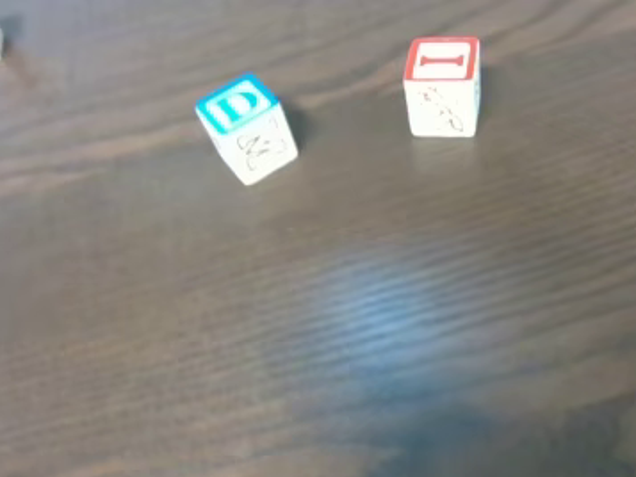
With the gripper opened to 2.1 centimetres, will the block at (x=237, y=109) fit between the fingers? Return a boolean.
False

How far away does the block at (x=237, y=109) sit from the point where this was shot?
Approx. 24.9 centimetres.

